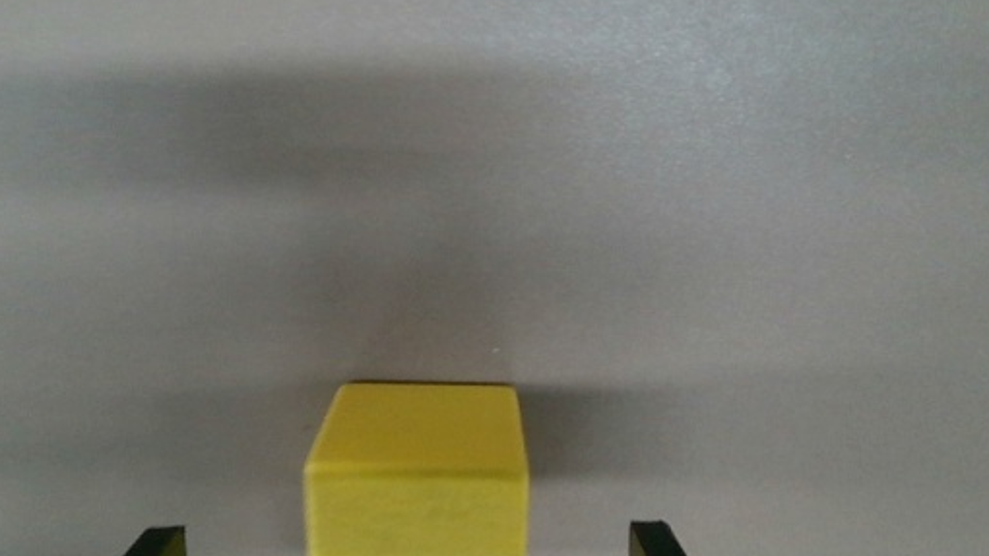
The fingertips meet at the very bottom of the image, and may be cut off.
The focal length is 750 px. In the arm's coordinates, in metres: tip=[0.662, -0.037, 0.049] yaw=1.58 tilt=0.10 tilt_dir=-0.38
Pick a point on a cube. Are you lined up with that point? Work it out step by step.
Cube: pixel (415, 518)
Where the gripper would land: (411, 525)
Offset right in the picture ≈ 0.001 m
Offset up in the picture ≈ 0.001 m
Picture right, in the arm's axes = (cos(yaw), sin(yaw)) = (cos(1.58), sin(1.58)) = (-0.009, 1.000)
Picture up, in the arm's axes = (-sin(yaw), cos(yaw)) = (-1.000, -0.009)
Move = offset right * picture right + offset up * picture up = 0.001 * (-0.009, 1.000) + 0.001 * (-1.000, -0.009) = (-0.001, 0.001) m
Target = tip + move = (0.662, -0.037) + (-0.001, 0.001) = (0.661, -0.036) m
Distance to move = sqrt((-0.001)^2 + 0.001^2) = 0.001 m
Lined up (within 0.02 m)? 0.001 < 0.02, so yes
